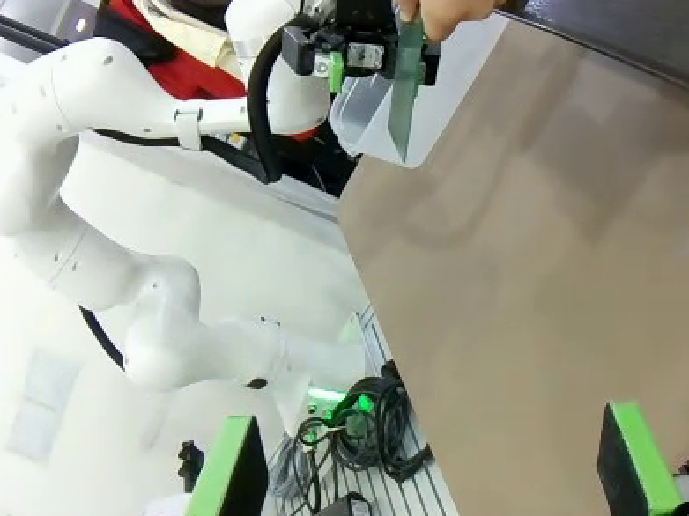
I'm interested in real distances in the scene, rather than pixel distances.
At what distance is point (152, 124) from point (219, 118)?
0.084m

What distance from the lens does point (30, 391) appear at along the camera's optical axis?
215.8cm

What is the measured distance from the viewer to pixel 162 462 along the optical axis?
239.5 cm

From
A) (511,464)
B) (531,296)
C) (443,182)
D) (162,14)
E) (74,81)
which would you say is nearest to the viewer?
(511,464)

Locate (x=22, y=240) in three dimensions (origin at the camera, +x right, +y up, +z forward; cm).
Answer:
(-44.5, 2.2, 80.4)

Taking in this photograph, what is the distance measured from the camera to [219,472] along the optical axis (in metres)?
0.134

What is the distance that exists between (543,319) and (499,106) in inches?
12.28

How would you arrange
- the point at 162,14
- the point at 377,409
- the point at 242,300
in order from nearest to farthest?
the point at 377,409 → the point at 162,14 → the point at 242,300

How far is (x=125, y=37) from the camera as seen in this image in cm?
205.5

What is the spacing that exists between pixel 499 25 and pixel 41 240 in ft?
2.232

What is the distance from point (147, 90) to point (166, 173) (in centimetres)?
134.8

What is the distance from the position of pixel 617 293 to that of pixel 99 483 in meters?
2.503

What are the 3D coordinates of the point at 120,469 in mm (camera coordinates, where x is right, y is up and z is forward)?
(-925, -851, 2404)

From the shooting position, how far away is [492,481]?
0.505 m

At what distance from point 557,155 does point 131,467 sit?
2316 millimetres

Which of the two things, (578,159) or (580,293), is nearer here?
(580,293)

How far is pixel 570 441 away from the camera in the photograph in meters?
0.444

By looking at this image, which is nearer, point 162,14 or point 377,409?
point 377,409

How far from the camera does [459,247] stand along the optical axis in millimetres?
692

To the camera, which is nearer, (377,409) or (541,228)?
(541,228)

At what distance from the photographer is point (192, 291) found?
1.006m

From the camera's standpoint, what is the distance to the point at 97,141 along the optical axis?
6.348 feet

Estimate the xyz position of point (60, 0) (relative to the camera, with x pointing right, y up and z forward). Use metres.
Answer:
(-2.520, 2.179, 4.877)
